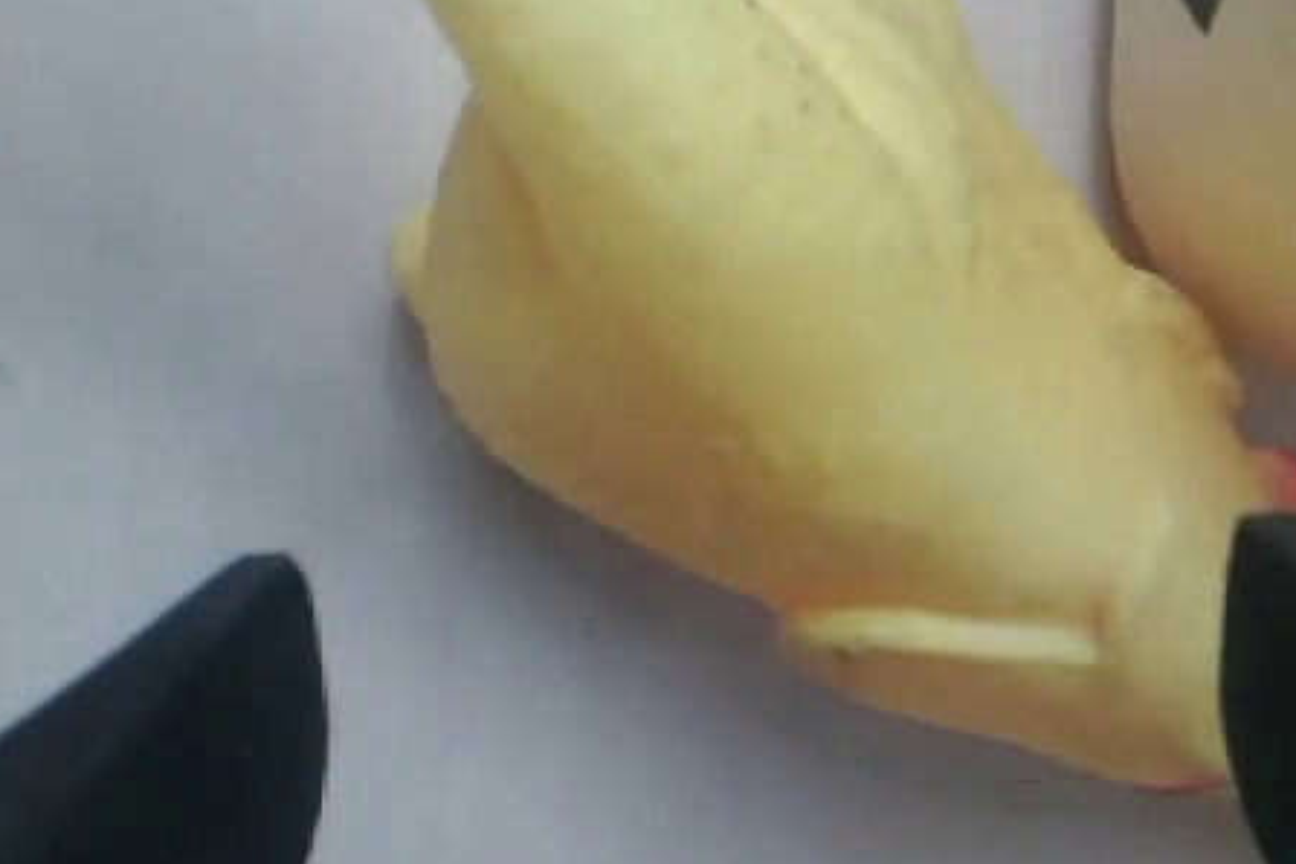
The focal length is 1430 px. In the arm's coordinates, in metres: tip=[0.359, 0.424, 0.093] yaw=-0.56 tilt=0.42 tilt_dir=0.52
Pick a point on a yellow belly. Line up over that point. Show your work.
Yellow belly: pixel (792, 349)
Going straight down, the gripper lands at: (690, 561)
Gap right in the picture ≈ 0.005 m
Gap up in the picture ≈ 0.026 m
Picture right, in the arm's axes = (cos(yaw), sin(yaw)) = (cos(-0.56), sin(-0.56)) = (0.847, -0.531)
Picture up, in the arm's axes = (-sin(yaw), cos(yaw)) = (0.531, 0.847)
Move = gap right · picture right + gap up · picture up = 0.005 · (0.847, -0.531) + 0.026 · (0.531, 0.847) = (0.018, 0.019) m
Goal = tip + move = (0.359, 0.424) + (0.018, 0.019) = (0.377, 0.443) m
Distance to move = √(0.018² + 0.019²) = 0.026 m
Lined up before moving (within 0.02 m)? 0.026 ≥ 0.02, so no
